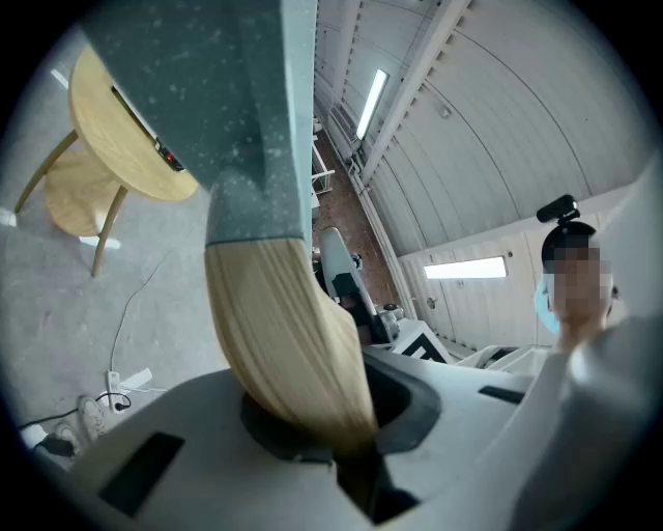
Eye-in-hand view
**Need depth of point 408,253 from the camera.
A. 6.54 meters
B. 1.44 meters
C. 3.07 meters**
C

**Could you figure out which of point 200,363 and point 410,248 is farther away?
A. point 410,248
B. point 200,363**
A

**How much distance separates the camera from point 412,303?
A. 12.82 meters
B. 6.16 meters
C. 2.96 meters**
C

**How far does point 455,343 lie from the point of view of this shot?
A. 1.52 meters
B. 2.41 meters
C. 3.82 meters**
B

**Is point 433,199 nearer to the camera than point 337,142, or the other way round?
A. point 433,199
B. point 337,142**
A

**Straight-line distance, point 410,248 to point 433,199?
A. 0.79 meters
B. 1.72 meters
C. 2.54 meters
D. 1.17 meters**
D

**Point 408,253 from point 412,303, distance?
A. 1.03 meters
B. 0.71 meters**
A

